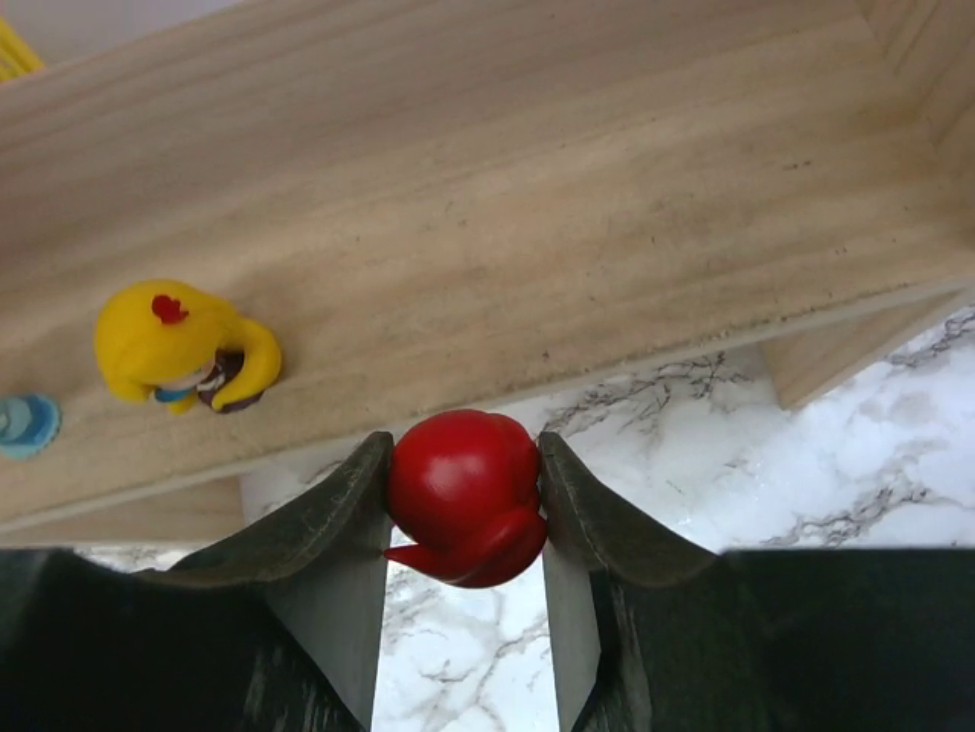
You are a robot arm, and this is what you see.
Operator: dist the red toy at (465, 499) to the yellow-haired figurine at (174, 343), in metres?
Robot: 0.095 metres
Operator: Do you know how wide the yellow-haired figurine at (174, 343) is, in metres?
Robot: Just about 0.053 metres.
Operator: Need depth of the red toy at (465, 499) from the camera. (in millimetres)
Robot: It's roughly 116 millimetres from the lens.
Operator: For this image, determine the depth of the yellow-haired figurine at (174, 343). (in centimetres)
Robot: 15.8 centimetres from the camera.
